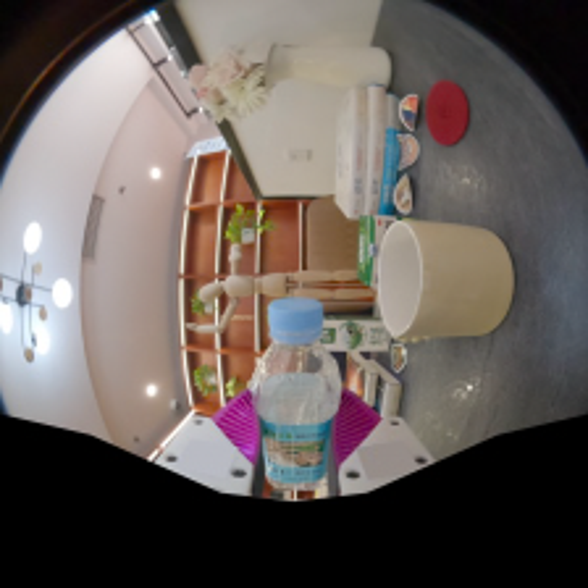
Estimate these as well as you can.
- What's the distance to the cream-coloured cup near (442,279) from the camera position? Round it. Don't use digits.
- Eleven centimetres
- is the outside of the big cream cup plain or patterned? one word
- plain
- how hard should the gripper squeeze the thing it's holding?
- gently, thin plastic can crush
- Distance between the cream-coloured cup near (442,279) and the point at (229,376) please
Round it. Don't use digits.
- Two hundred seventy-six centimetres
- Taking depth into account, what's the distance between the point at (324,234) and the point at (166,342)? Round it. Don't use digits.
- Two hundred sixteen centimetres
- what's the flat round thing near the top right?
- a red disc, like a coaster
